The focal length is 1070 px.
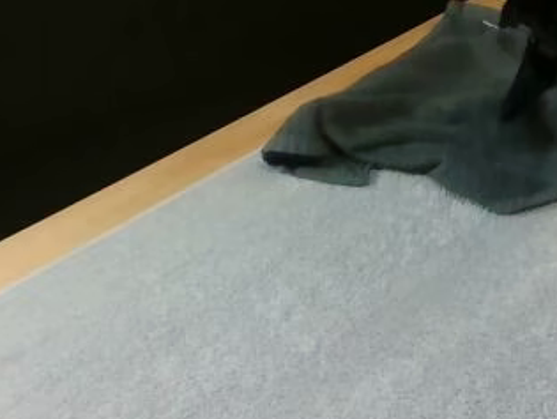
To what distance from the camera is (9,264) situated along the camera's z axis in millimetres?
681

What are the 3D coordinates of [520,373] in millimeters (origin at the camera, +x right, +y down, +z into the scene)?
(124, 85, 544)

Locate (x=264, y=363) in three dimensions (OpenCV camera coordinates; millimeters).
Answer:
(-8, 82, 577)

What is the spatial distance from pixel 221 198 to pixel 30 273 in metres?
0.130

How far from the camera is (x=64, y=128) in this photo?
103.1 cm

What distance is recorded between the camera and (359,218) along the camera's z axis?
67.9 cm

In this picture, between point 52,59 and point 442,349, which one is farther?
point 52,59

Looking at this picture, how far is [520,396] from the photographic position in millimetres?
531

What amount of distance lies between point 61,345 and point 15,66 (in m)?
0.440

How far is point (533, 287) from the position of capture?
0.602 metres

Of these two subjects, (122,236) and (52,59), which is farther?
(52,59)

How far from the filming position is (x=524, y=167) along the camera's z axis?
0.691 metres

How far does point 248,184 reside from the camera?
2.390ft

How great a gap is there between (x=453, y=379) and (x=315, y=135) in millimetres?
238

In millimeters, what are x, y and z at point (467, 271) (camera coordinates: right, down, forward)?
(110, 36, 622)

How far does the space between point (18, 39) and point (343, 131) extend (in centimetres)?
37.7

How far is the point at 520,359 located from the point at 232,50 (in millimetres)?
618

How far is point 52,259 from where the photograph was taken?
2.237ft

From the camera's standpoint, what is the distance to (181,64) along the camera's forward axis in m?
1.069

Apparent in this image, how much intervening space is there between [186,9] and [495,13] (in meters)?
0.331
